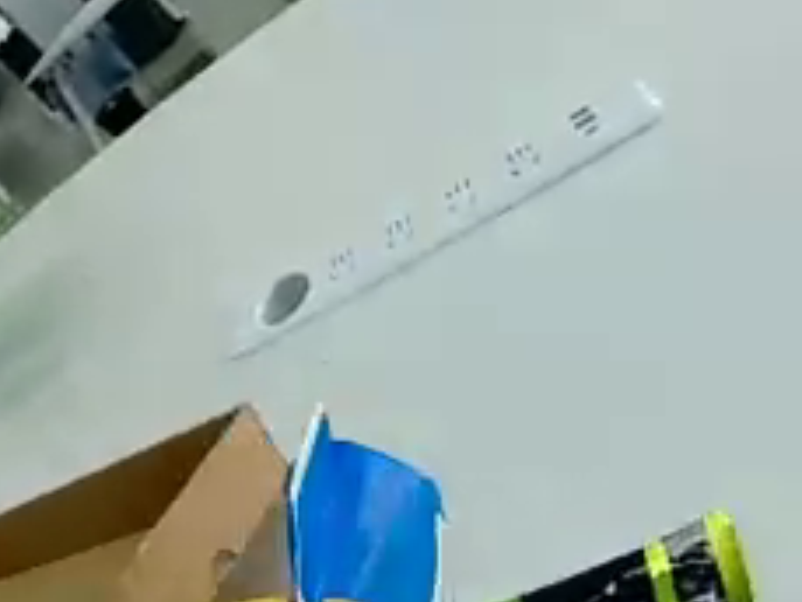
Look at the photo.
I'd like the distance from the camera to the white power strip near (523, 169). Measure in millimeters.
About 397 mm
